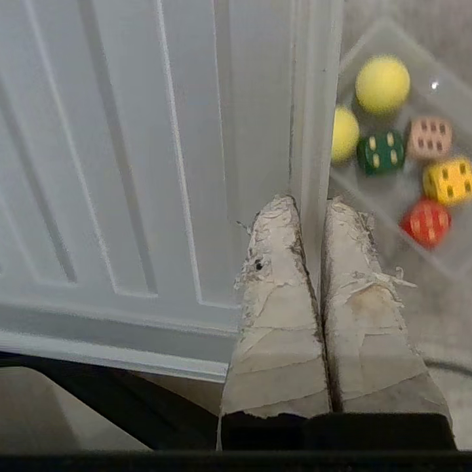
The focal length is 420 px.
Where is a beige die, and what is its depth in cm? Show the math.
Location: (430, 138)
Edge pixels: (407, 137), (452, 139)
Apparent span = sqrt((452 - 407)**2 + (139 - 137)**2) = 45 px
Real span ~ 5.4 cm
Depth = focal length * real span / apparent span = 420 * 5.4 / 45 = 50.4 cm
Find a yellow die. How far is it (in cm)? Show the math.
Location: (450, 181)
Edge pixels: (444, 158), (454, 206)
Apparent span = sqrt((454 - 444)**2 + (206 - 158)**2) = 49 px
Real span ~ 5.9 cm
Depth = focal length * real span / apparent span = 420 * 5.9 / 49 = 50.6 cm
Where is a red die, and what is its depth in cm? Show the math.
Location: (425, 222)
Edge pixels: (410, 207), (445, 236)
Apparent span = sqrt((445 - 410)**2 + (236 - 207)**2) = 45 px
Real span ~ 5.5 cm
Depth = focal length * real span / apparent span = 420 * 5.5 / 45 = 51.3 cm
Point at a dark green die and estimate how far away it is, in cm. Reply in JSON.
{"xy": [381, 152], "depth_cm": 50.3}
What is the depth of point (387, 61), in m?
0.497
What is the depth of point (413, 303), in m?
0.559
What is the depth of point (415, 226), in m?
0.506
